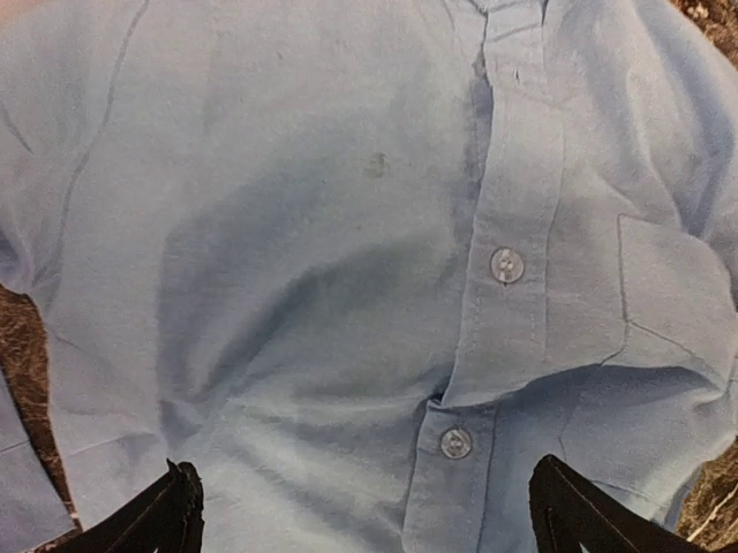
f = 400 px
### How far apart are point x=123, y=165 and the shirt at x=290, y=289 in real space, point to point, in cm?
10.5 centimeters.

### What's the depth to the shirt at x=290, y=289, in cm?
15.1 centimeters.

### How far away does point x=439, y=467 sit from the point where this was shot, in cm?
14.3 centimeters.

